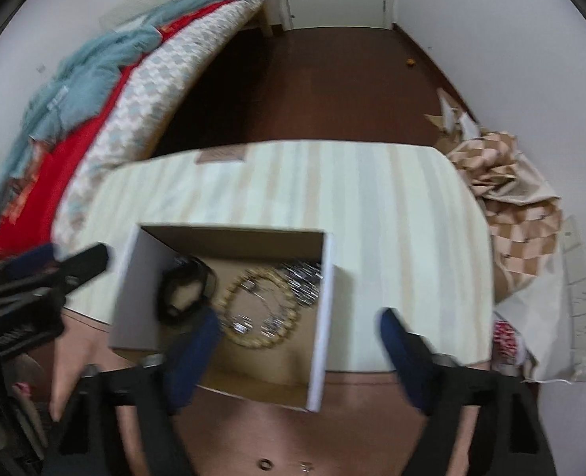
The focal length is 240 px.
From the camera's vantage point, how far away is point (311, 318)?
208 millimetres

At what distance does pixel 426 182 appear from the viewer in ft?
0.795

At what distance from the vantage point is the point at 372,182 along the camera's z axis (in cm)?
25.5

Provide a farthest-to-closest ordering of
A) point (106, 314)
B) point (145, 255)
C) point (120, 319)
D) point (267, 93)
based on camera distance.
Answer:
point (267, 93) → point (106, 314) → point (145, 255) → point (120, 319)

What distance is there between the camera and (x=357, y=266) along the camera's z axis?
0.222m

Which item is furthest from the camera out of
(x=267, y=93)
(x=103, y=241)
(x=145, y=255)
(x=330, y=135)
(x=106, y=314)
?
(x=267, y=93)

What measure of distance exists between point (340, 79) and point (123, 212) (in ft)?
3.966

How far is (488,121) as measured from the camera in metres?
0.666

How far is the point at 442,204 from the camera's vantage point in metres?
0.229

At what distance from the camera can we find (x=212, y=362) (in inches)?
8.00

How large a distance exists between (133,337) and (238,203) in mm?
183

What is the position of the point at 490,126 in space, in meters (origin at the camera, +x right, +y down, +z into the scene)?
(0.792, -0.461, 0.666)

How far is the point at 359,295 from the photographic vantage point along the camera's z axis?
0.692ft

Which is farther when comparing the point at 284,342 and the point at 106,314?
the point at 106,314

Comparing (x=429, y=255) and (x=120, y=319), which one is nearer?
(x=120, y=319)

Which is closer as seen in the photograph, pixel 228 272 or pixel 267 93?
pixel 228 272

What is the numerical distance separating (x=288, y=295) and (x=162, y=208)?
204mm

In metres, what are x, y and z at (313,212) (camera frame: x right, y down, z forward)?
(0.021, -0.027, 0.252)

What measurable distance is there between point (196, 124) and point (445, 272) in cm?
122.5

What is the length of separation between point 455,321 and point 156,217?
1.186ft

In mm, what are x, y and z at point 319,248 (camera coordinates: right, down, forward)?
(21, 8, 191)

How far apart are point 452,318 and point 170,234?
0.274m

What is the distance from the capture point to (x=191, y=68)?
21.36 inches
